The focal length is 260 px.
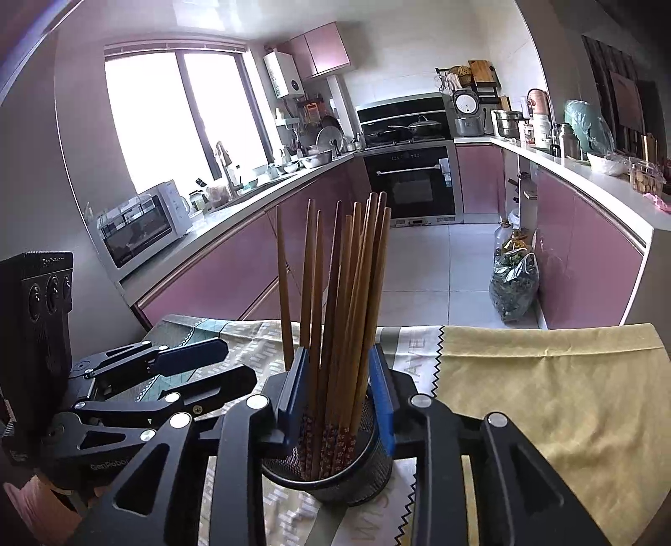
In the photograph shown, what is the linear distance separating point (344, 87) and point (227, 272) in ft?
8.008

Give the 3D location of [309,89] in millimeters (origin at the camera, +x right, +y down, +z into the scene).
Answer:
(-300, -2205, 2181)

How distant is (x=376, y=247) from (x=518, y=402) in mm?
205

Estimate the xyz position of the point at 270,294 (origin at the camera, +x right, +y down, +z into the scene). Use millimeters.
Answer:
(-304, 18, 1154)

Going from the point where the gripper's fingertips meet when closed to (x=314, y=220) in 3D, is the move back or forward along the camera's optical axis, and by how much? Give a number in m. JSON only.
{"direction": "forward", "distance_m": 0.028}

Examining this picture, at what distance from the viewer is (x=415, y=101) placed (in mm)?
1906

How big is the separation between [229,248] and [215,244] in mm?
71

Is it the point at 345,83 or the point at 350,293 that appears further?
the point at 345,83

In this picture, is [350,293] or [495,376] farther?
[495,376]

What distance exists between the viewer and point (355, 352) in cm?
14.6

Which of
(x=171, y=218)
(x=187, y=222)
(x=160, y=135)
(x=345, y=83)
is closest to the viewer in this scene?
(x=171, y=218)

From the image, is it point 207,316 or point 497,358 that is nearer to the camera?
point 497,358

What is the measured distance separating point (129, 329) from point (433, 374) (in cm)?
67.9

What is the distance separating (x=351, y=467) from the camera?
0.367 ft

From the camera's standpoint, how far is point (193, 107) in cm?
128.4

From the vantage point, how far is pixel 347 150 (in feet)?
7.374

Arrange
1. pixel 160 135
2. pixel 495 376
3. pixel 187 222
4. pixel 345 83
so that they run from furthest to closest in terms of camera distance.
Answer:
pixel 345 83
pixel 160 135
pixel 187 222
pixel 495 376

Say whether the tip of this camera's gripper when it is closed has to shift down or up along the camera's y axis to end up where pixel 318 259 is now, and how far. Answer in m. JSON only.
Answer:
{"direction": "up", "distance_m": 0.056}

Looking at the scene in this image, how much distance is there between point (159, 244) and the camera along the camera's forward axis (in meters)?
0.810

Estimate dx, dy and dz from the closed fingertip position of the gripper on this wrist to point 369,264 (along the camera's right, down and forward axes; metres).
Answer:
(0.017, -0.051, 0.013)

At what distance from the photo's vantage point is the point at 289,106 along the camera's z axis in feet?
6.670

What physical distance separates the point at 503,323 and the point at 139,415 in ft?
4.611

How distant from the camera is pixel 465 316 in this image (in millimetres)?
1253

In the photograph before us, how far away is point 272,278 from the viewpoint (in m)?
1.177

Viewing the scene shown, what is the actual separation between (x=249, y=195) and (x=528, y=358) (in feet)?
5.378

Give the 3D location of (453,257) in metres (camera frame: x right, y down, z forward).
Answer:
(0.851, -0.239, 1.726)

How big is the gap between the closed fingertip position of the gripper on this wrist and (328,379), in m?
0.035
